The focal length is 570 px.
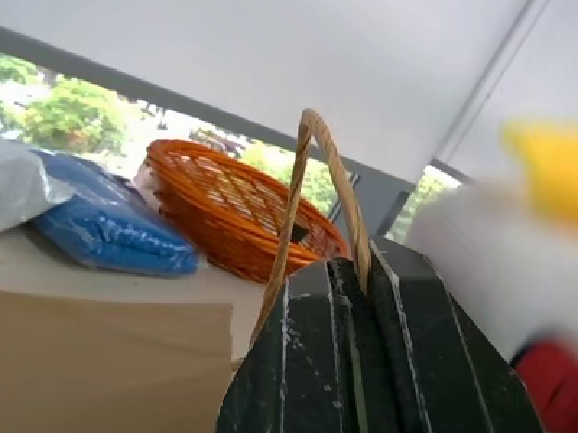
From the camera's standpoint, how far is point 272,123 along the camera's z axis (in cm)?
100.4

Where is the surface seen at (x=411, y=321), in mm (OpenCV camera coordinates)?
(14, 12, 66)

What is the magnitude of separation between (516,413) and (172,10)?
0.795 metres

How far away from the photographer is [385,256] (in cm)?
8.0

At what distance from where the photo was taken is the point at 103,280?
18.90 inches

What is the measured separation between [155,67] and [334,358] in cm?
79.4

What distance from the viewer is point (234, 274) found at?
2.062 ft

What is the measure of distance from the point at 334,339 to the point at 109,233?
42.5cm

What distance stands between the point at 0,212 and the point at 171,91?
444 mm

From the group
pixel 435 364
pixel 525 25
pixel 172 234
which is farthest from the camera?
pixel 525 25

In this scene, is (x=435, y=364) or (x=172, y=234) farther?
(x=172, y=234)

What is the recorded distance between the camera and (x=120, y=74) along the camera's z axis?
2.529 ft

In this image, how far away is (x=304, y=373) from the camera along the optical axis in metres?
0.061

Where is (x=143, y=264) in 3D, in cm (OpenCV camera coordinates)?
(-12.7, 4.3, 50.4)

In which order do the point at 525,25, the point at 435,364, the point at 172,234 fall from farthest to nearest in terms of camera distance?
the point at 525,25 > the point at 172,234 > the point at 435,364

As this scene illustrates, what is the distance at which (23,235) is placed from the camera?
482 millimetres

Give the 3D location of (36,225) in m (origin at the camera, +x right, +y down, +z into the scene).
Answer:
(-0.205, 0.008, 0.467)

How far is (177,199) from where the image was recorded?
59.3 centimetres

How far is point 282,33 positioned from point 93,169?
468 mm

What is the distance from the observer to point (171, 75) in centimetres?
82.6

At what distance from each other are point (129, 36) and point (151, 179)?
24.6 cm
